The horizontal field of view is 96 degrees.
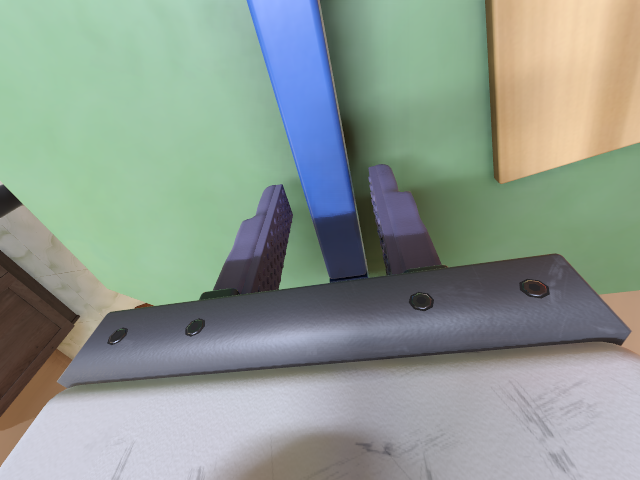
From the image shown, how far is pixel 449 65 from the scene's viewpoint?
0.15 meters

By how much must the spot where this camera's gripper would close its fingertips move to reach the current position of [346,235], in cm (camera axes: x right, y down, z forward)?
(1.0, 2.2, 0.8)

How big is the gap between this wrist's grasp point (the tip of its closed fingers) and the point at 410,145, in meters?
0.07

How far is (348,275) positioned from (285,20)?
12.7cm

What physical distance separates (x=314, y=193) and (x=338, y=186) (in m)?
0.01

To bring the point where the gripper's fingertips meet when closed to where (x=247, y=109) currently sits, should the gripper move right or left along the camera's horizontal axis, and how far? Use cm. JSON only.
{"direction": "left", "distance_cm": 4.6}

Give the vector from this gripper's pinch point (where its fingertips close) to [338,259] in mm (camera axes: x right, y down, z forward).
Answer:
(6, 36, 19)

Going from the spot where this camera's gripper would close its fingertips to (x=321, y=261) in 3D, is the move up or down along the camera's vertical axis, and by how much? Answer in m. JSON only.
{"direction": "down", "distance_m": 0.042}

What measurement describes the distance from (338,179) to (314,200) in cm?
1.6

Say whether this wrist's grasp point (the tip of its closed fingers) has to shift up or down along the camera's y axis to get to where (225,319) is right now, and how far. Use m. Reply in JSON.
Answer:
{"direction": "down", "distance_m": 0.043}

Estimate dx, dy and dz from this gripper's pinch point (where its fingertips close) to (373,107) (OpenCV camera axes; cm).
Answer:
(2.6, -5.0, 1.4)

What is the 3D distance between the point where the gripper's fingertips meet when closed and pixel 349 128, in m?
0.05

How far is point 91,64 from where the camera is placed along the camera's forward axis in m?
0.16

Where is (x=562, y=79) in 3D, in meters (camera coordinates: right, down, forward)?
(0.120, -0.080, 0.144)

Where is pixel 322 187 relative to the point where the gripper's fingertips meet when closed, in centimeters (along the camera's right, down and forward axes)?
(-0.3, -0.1, -1.0)

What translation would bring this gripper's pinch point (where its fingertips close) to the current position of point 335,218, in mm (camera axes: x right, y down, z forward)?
(4, 14, 1)

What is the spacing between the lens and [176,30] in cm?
14.6

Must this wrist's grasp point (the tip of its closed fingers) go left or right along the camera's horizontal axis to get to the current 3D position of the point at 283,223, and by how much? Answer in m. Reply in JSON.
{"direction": "left", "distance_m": 0.022}

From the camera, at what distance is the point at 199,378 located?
0.06 meters

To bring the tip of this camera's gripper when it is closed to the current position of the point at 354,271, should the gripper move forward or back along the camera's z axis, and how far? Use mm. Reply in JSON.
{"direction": "forward", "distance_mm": 24}
